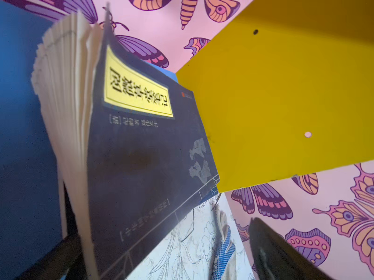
Input: At what distance from the camera does the yellow label located at (140, 96) appear?
Options: 13.0 cm | 6.4 cm | 26.4 cm
Output: 13.0 cm
Input: Which is closer to where the photo was taken from, the spot at (170, 211) or the spot at (92, 215)?
Options: the spot at (92, 215) | the spot at (170, 211)
Output: the spot at (92, 215)
Input: How much distance separates the camera from the spot at (64, 255)?
Options: 3.1 cm | 12.0 cm | 6.1 cm | 1.6 cm
Output: 6.1 cm
Input: How far does the camera sit from the spot at (260, 241)?
Options: 9.0 cm | 5.8 cm | 14.1 cm
Output: 9.0 cm
